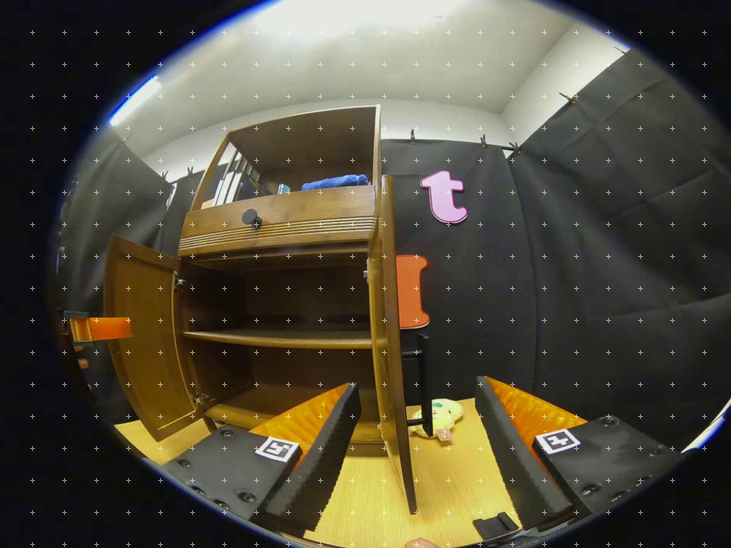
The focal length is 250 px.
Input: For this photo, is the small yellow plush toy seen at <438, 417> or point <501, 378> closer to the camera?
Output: The small yellow plush toy seen at <438, 417>.
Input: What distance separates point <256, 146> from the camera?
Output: 813 millimetres.
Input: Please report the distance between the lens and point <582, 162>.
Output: 582 millimetres.
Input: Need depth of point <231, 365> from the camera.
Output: 730 millimetres.
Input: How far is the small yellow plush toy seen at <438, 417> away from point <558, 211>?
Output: 1019 millimetres.
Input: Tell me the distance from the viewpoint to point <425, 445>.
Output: 533 millimetres.
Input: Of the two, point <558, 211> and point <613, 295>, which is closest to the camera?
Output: Point <613, 295>.
